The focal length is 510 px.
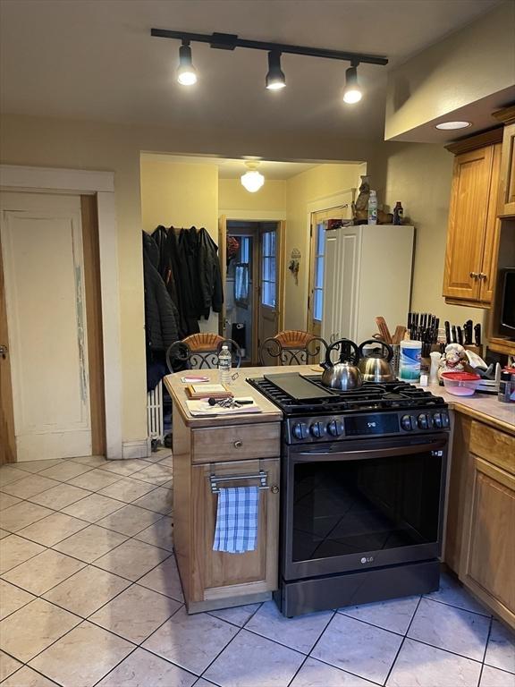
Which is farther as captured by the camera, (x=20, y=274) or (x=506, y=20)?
(x=20, y=274)

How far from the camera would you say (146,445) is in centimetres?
397

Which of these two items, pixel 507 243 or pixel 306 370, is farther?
pixel 306 370

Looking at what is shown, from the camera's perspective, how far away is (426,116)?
2.44m

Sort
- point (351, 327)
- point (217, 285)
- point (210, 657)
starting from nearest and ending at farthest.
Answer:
point (210, 657)
point (351, 327)
point (217, 285)

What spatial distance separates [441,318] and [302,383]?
4.32 feet

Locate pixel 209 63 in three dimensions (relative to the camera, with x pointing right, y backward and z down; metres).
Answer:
(-0.24, -2.50, -1.38)

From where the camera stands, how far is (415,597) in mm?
2311

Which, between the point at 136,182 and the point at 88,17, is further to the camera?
the point at 136,182

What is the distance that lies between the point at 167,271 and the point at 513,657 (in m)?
3.92

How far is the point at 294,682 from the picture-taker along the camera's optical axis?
6.02ft

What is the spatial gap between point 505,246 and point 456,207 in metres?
0.48

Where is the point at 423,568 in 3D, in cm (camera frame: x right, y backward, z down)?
(75, -228, 101)

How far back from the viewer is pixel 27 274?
12.1 feet

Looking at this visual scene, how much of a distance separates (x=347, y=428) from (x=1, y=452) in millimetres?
2885

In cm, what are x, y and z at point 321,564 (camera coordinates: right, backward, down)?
(27, -214, 93)

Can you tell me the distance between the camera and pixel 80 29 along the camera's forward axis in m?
2.17

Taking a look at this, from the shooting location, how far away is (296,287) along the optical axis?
5.95 meters

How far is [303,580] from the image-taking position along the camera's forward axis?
214 centimetres

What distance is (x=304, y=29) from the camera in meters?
2.14

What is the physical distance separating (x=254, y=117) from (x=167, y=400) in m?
2.67

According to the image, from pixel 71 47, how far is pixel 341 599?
276cm

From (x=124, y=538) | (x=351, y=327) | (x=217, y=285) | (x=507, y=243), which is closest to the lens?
(x=507, y=243)
